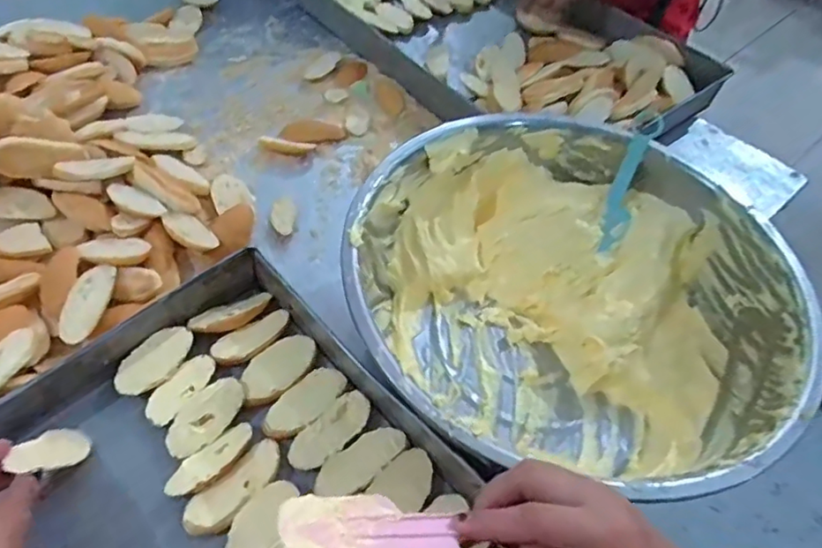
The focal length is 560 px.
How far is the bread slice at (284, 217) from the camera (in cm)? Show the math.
Edges: (283, 197), (283, 236)
Real size: about 4.7 cm
Size in the image = 236 - 197 = 39 px
Distance = focal length * real size / size in the image = 560 * 4.7 / 39 = 67.5 cm
